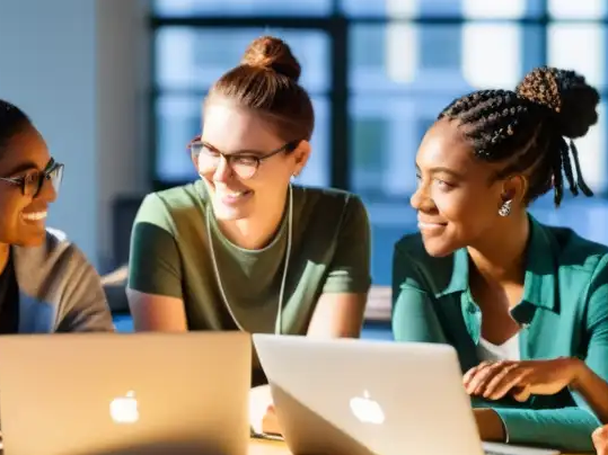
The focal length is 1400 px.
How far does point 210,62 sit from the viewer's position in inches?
353

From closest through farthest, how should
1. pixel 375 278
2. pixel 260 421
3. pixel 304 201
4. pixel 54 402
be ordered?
pixel 54 402 < pixel 260 421 < pixel 304 201 < pixel 375 278

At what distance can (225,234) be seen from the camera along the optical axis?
8.60 ft

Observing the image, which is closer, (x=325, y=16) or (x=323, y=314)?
(x=323, y=314)

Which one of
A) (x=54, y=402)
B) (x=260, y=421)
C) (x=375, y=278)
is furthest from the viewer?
(x=375, y=278)

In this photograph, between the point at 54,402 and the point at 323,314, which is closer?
the point at 54,402

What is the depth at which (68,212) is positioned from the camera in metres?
7.37

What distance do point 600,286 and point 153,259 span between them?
0.80m

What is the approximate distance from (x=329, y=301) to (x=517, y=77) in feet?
21.7

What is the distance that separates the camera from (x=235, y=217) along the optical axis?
256 centimetres

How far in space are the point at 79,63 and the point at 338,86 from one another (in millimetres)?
2068

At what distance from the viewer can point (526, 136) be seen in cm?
240

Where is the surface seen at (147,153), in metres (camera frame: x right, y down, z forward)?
(-1.00, -0.47, 8.93)

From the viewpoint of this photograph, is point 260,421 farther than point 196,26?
No

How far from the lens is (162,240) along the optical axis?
258cm

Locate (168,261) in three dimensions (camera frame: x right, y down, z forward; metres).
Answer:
(-0.25, 0.06, 2.58)

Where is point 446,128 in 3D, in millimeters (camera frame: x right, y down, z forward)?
(240, -167, 2388)

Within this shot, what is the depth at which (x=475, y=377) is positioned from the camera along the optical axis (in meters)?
2.07

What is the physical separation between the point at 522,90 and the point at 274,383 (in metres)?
0.80

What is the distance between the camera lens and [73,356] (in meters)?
1.77

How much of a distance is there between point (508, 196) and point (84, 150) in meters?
5.17

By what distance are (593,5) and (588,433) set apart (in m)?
7.22

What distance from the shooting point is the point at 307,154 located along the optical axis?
8.50 feet
